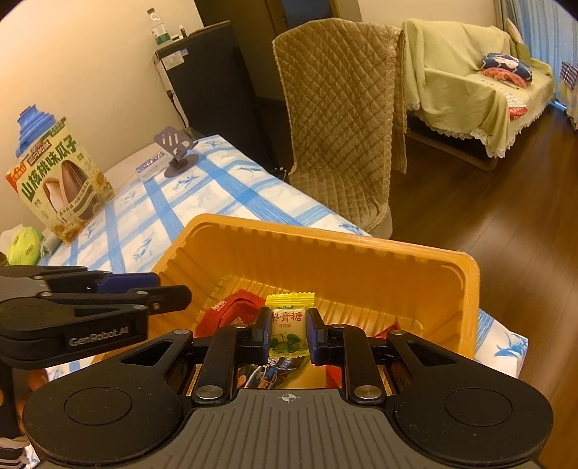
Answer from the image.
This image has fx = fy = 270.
**Question:** Say how far the red packet at (231, 312) is from the sunflower seed bag at (61, 180). Reply in plain English.
**Answer:** Somewhere around 53.9 cm.

**Question:** I need to know: is the red packet at (231, 312) over 40 cm from the camera? Yes or no?
**Answer:** no

**Question:** Please tell me the depth of the sunflower seed bag at (61, 180) as seen from the camera. Reply in plain English.
**Answer:** Roughly 43.3 cm from the viewpoint.

**Question:** Which lies at the greater depth: the yellow candy packet at (289, 321) or the orange plastic tray at (325, 249)? Reply in plain English.
**Answer:** The orange plastic tray, it's more distant.

**Question:** Is the spot at pixel (365, 245) further away from the camera than the spot at pixel (165, 456)? Yes or no?
**Answer:** yes

**Question:** Is the dark foil packet at (267, 373) nearer the camera than the spot at pixel (184, 249), or is it the reverse? Reply in plain English.
**Answer:** The nearer one is the dark foil packet at (267, 373).

